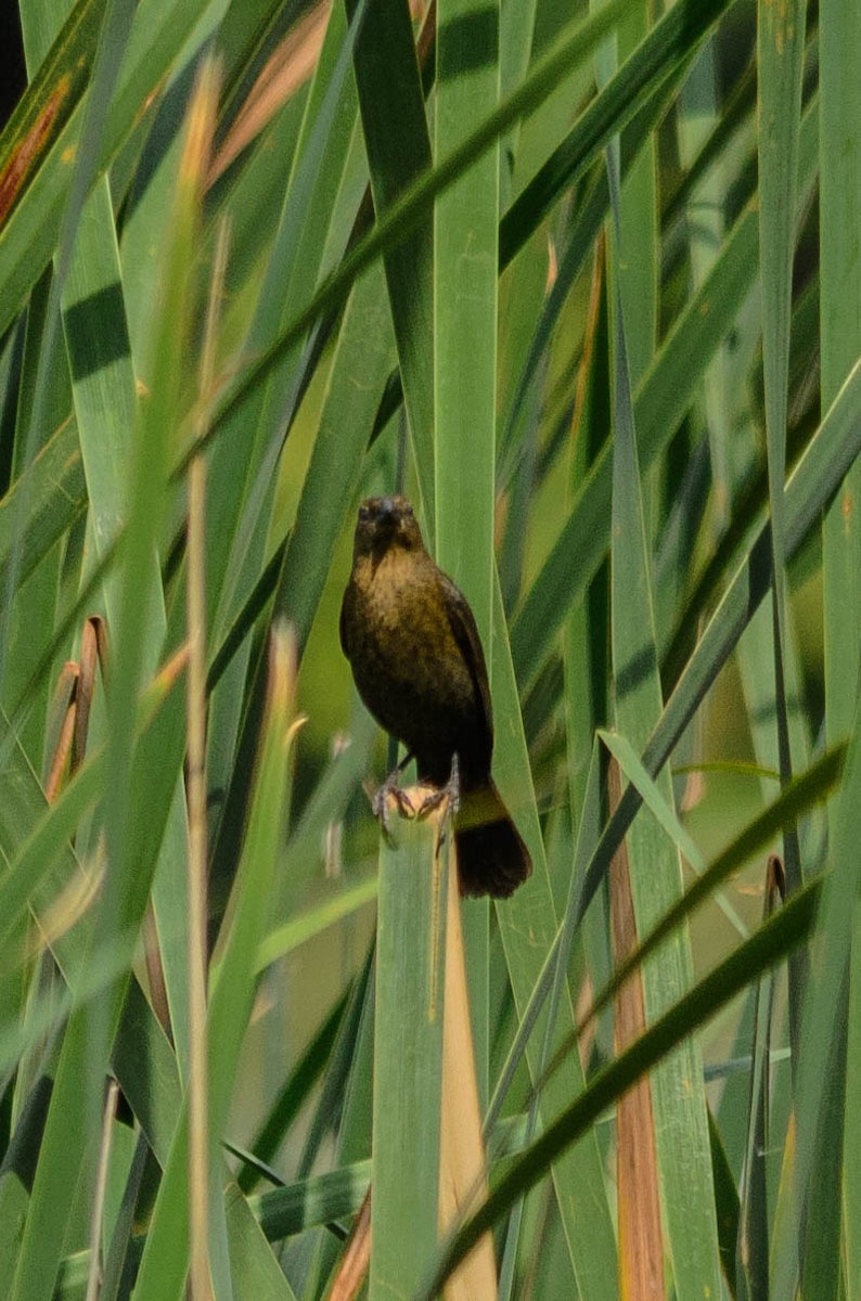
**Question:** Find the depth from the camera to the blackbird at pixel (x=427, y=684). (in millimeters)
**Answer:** 950

